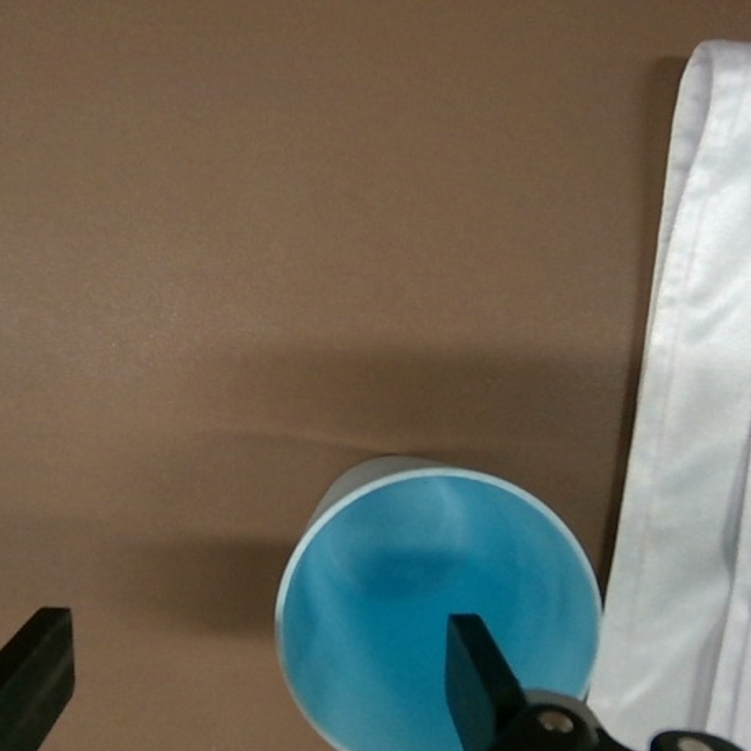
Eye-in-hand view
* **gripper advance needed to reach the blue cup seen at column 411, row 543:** 7 cm.
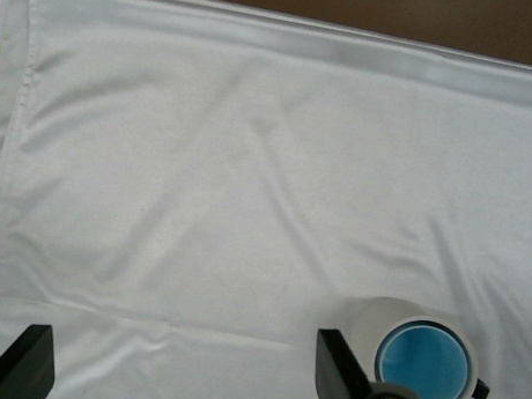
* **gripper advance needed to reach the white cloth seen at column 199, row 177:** 33 cm.
